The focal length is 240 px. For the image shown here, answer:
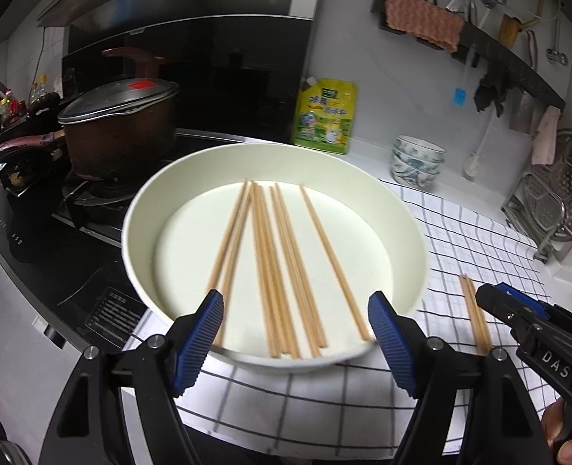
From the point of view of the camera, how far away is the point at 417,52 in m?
0.375

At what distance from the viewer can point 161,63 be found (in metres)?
0.280

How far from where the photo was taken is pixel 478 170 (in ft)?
1.645

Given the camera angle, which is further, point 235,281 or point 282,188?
point 282,188

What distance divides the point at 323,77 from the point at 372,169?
24.7cm

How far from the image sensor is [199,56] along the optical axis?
414 mm

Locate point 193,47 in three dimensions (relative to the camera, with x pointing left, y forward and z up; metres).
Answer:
(0.214, 0.400, 0.412)

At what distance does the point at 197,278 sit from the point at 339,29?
565 mm

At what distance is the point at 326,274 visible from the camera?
0.788ft

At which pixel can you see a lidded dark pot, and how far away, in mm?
(118, 131), 220 mm

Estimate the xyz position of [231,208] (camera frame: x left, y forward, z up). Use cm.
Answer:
(6.9, 29.8, 3.0)

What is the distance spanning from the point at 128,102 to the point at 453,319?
0.470 metres

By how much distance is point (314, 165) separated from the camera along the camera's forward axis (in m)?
0.333

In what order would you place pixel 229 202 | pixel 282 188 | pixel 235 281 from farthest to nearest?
pixel 282 188, pixel 229 202, pixel 235 281

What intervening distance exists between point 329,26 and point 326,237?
0.483m

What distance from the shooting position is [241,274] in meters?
0.225

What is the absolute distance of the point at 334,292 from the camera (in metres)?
0.224

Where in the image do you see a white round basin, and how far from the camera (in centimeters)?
(146, 203), 21.4 centimeters

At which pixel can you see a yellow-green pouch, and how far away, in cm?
[324,115], 50.9 cm

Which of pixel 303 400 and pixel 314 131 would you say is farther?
pixel 314 131

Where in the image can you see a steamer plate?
(567, 187)
